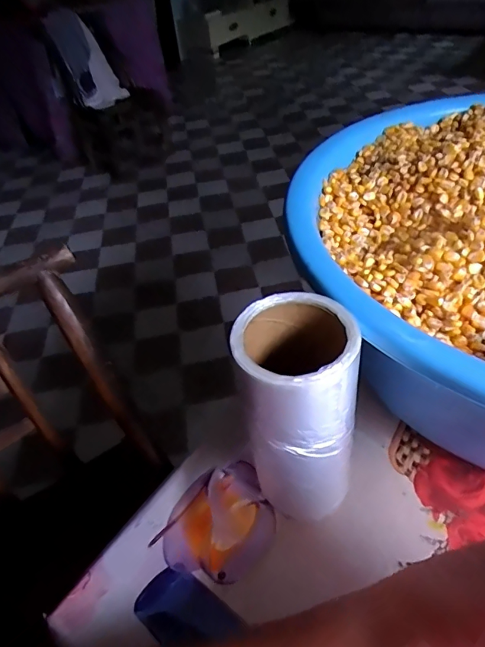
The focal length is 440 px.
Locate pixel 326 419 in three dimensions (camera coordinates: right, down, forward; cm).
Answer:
(4.9, 5.6, 25.9)

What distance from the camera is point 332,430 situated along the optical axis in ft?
0.89

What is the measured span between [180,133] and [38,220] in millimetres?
1214

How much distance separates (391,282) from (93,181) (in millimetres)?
2230

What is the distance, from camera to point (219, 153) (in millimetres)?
2342

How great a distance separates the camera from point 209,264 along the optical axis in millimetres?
1655

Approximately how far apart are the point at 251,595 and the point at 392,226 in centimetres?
32.2

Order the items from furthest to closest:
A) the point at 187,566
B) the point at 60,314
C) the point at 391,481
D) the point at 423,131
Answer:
the point at 60,314 → the point at 423,131 → the point at 391,481 → the point at 187,566

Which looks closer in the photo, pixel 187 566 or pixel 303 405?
pixel 303 405

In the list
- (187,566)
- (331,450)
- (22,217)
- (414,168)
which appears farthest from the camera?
(22,217)

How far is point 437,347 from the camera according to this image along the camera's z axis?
0.25 meters

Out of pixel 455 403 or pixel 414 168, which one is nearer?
pixel 455 403

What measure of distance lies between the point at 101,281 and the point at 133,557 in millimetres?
1243

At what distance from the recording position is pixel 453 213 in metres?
0.38

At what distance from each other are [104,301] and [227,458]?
44.11 inches

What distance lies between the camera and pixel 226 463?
385 mm

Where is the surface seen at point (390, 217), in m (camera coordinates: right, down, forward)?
(0.135, -0.096, 0.401)

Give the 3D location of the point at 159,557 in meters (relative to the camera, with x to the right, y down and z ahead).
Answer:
(-0.064, 0.182, 0.343)

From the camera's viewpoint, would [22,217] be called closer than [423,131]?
No

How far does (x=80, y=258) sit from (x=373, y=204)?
1.39 meters

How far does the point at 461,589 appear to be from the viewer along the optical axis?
0.23 meters

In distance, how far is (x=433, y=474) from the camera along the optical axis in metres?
0.37

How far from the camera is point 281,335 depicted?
30.0cm
